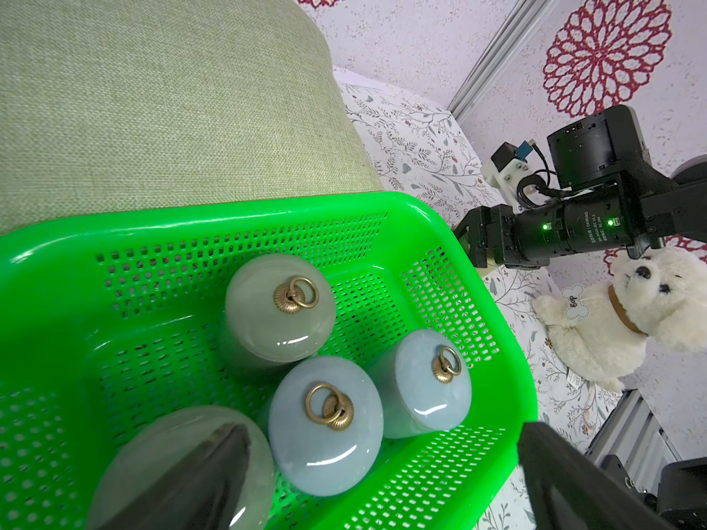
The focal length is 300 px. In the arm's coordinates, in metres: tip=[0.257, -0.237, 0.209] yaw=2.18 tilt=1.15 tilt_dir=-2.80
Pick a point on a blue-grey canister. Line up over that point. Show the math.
Blue-grey canister: pixel (326, 454)
Spot straight below the gripper: (294, 462)
Error right in the picture ≈ 0.018 m
Error up in the picture ≈ 0.005 m
Picture right, in the arm's axes = (cos(yaw), sin(yaw)) = (cos(2.18), sin(2.18)) = (-0.572, 0.820)
Picture up, in the arm's axes = (-sin(yaw), cos(yaw)) = (-0.820, -0.572)
Move = error right · picture right + error up · picture up = 0.018 · (-0.572, 0.820) + 0.005 · (-0.820, -0.572) = (-0.014, 0.012) m
Target = tip + move = (0.257, -0.237) + (-0.014, 0.012) = (0.243, -0.225) m
Distance to move = √((-0.014)² + 0.012²) = 0.018 m
Lined up before the move (within 0.02 m)? 0.018 < 0.02, so yes
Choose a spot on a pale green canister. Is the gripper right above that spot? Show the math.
Pale green canister: pixel (135, 449)
Spot straight below the gripper: (294, 462)
Error right in the picture ≈ -0.076 m
Error up in the picture ≈ 0.003 m
Picture right, in the arm's axes = (cos(yaw), sin(yaw)) = (cos(2.18), sin(2.18)) = (-0.572, 0.820)
Picture up, in the arm's axes = (-sin(yaw), cos(yaw)) = (-0.820, -0.572)
Move = error right · picture right + error up · picture up = -0.076 · (-0.572, 0.820) + 0.003 · (-0.820, -0.572) = (0.041, -0.064) m
Target = tip + move = (0.257, -0.237) + (0.041, -0.064) = (0.298, -0.301) m
Distance to move = √(0.041² + (-0.064)²) = 0.076 m
Lined up (within 0.02 m)? 0.076 ≥ 0.02, so no
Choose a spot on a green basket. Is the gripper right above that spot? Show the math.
Green basket: pixel (261, 208)
Spot straight below the gripper: (294, 462)
Error right in the picture ≈ -0.054 m
Error up in the picture ≈ 0.156 m
Picture right, in the arm's axes = (cos(yaw), sin(yaw)) = (cos(2.18), sin(2.18)) = (-0.572, 0.820)
Picture up, in the arm's axes = (-sin(yaw), cos(yaw)) = (-0.820, -0.572)
Move = error right · picture right + error up · picture up = -0.054 · (-0.572, 0.820) + 0.156 · (-0.820, -0.572) = (-0.097, -0.134) m
Target = tip + move = (0.257, -0.237) + (-0.097, -0.134) = (0.160, -0.371) m
Distance to move = √((-0.097)² + (-0.134)²) = 0.165 m
Lined up (within 0.02 m)? 0.165 ≥ 0.02, so no
